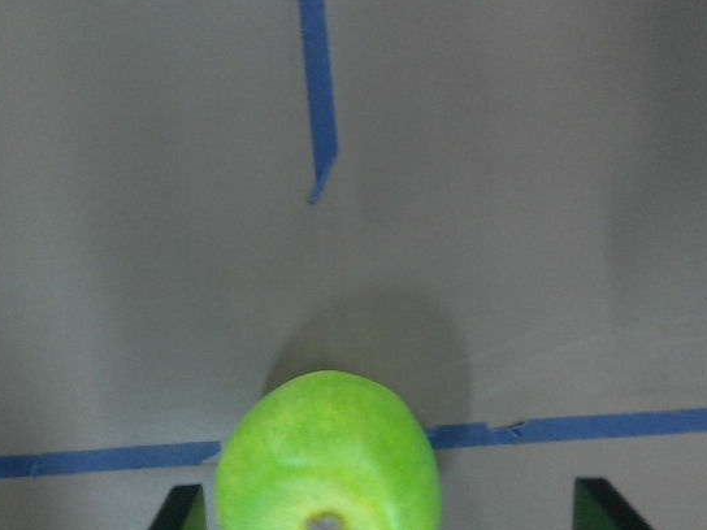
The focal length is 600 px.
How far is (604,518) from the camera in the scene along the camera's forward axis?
0.127m

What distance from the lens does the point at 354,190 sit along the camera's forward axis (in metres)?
0.236

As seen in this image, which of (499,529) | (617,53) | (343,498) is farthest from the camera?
(499,529)

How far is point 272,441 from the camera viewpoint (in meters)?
0.186

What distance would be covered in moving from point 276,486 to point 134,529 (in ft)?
0.375

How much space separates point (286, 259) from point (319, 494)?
0.096 metres

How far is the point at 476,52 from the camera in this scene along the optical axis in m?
0.228

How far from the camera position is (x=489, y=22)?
227 millimetres

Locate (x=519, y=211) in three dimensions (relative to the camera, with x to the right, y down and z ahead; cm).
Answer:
(6.3, -2.1, 23.3)

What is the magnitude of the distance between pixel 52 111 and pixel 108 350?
0.325 ft

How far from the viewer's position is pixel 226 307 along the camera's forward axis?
0.244 meters

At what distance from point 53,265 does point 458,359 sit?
169mm

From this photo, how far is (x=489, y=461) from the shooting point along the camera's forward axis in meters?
0.244

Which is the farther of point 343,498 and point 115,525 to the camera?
point 115,525

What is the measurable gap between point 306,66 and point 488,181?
0.269 ft

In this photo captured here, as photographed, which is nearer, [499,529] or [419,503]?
[419,503]

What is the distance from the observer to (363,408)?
19.2 cm

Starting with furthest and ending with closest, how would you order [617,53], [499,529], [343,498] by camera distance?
[499,529] → [617,53] → [343,498]

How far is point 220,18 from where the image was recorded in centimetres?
23.2

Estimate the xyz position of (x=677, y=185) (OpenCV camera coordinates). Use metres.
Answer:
(0.121, -0.030, 0.229)

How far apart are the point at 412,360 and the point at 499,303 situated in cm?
4.1

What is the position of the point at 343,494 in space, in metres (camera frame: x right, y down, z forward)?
(-0.003, 0.067, 0.176)

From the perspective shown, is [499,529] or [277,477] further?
[499,529]
